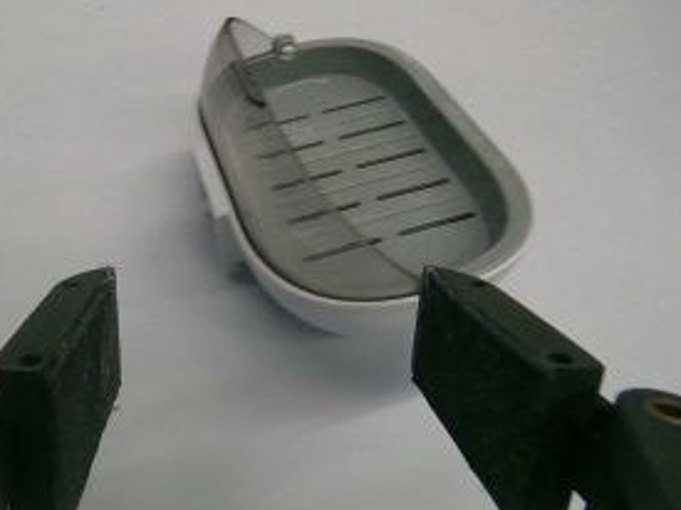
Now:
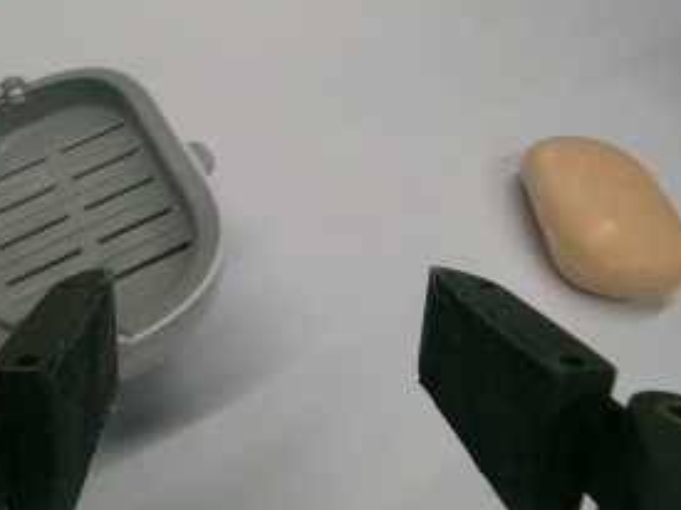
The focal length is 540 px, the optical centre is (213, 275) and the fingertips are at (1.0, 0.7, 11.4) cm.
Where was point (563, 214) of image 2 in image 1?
out of view
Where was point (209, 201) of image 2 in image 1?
[513, 175]
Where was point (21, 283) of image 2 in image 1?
[300, 223]
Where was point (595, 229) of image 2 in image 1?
out of view
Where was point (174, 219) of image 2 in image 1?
[454, 189]
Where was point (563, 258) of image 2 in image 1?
out of view
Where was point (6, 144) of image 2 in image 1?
[267, 96]
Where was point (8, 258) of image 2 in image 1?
[284, 199]
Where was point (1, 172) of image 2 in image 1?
[262, 120]
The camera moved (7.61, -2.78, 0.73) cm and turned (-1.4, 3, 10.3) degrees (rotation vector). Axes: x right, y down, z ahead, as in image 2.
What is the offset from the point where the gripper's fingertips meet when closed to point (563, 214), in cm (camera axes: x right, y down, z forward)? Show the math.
Same point in image 1: out of view, so can't triangulate
Depth ≈ 22.2 cm
Right of the camera = (x - centre x) * depth / focal length = (563 - 213) * 22.2 / 540 = 14.4 cm
Down from the camera = (y - centre y) * depth / focal length = (214 - 275) * 22.2 / 540 = -2.5 cm
Offset = (right, down, depth) - fingertips = (14.4, -2.5, 22.2) - (1.0, 0.7, 11.4) = (13.4, -3.2, 10.8) cm
Would closing now pinch that exact spot? no
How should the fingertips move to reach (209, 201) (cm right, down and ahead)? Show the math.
Same point in image 1: (513, 175)
Lens distortion: small
Without the rotation = (513, 175) rotated by (1.4, -3, -10.3) degrees = (456, 116)
Parallax in x = 456 - 209 = 247 px
Pixels from centre = 456 - 213 = 243 px
Depth = (focal length * move right - pixels from centre * move ahead) / parallax = (540 * 7.61 - 243 * 0.73) / 247 = (4109.4 - 177.39) / 247 = 3932.01 / 247 = 15.9 cm
Right of the camera = (x - centre x) * depth / focal length = (209 - 213) * 15.9 / 540 = -0.1 cm
Down from the camera = (y - centre y) * depth / focal length = (201 - 275) * 15.9 / 540 = -2.2 cm
Offset = (right, down, depth) - fingertips = (-0.1, -2.2, 15.9) - (1.0, 0.7, 11.4) = (-1.1, -2.9, 4.5) cm
Would closing now pinch that exact spot? no
